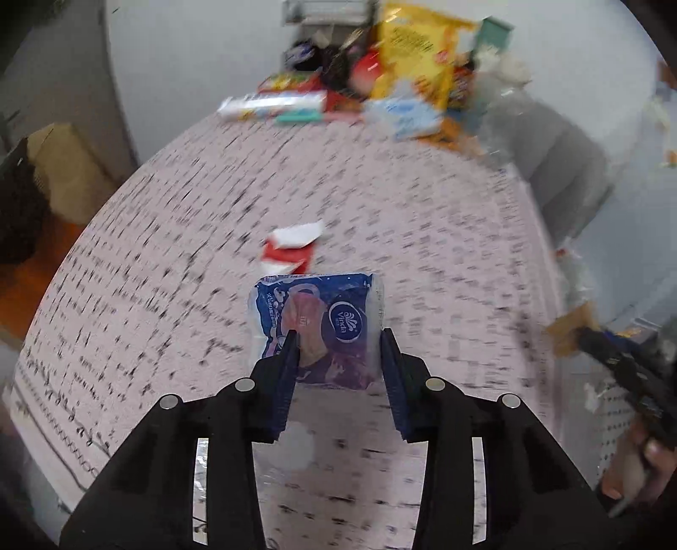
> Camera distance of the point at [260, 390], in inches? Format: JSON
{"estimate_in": 3.1}
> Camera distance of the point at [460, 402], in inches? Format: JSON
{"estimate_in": 2.6}
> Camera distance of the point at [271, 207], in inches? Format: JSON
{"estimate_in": 11.3}
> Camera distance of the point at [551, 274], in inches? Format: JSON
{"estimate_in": 10.8}
